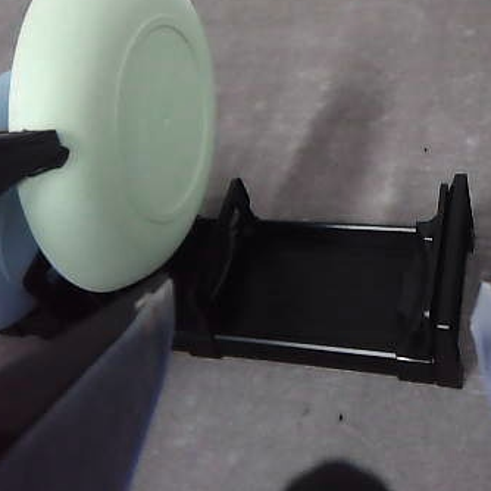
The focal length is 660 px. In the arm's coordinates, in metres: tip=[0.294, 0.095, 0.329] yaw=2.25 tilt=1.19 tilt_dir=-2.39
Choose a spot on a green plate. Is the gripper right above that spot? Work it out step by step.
Green plate: pixel (113, 71)
Spot straight below the gripper: below the image
Gap right in the image ≈ -0.126 m
Gap up in the image ≈ 0.207 m
Image right, in the arm's axes = (cos(yaw), sin(yaw)) = (cos(2.25), sin(2.25)) = (-0.628, 0.778)
Image up, in the arm's axes = (-sin(yaw), cos(yaw)) = (-0.778, -0.628)
Move = gap right · image right + gap up · image up = -0.126 · (-0.628, 0.778) + 0.207 · (-0.778, -0.628) = (-0.082, -0.228) m
New position = tip + move = (0.294, 0.095) + (-0.082, -0.228) = (0.212, -0.133) m
Length of the move = √((-0.082)² + (-0.228)²) = 0.242 m
Lined up (within 0.02 m)? 0.242 ≥ 0.02, so no
